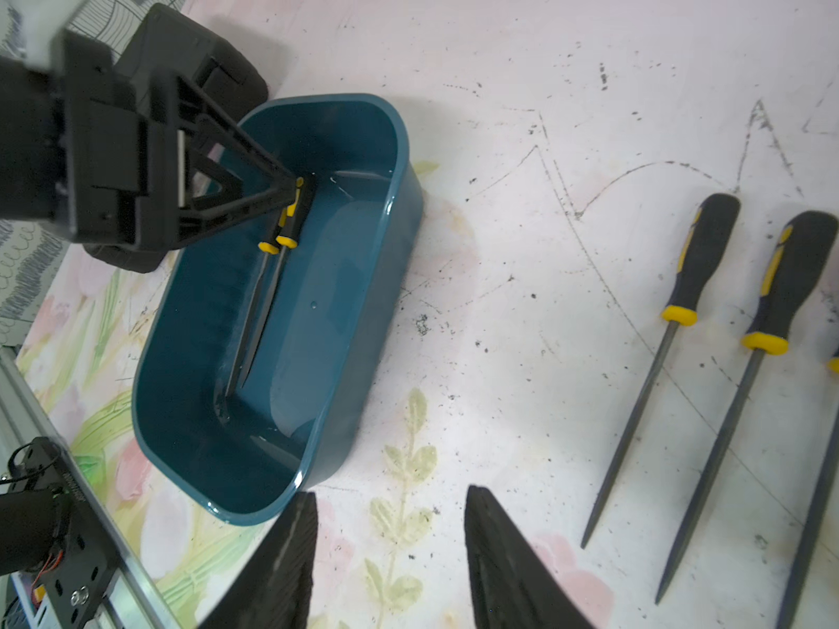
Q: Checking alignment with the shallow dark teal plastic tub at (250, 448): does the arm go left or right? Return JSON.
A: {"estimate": "left"}
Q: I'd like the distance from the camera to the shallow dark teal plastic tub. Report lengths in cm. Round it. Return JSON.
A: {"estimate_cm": 26}
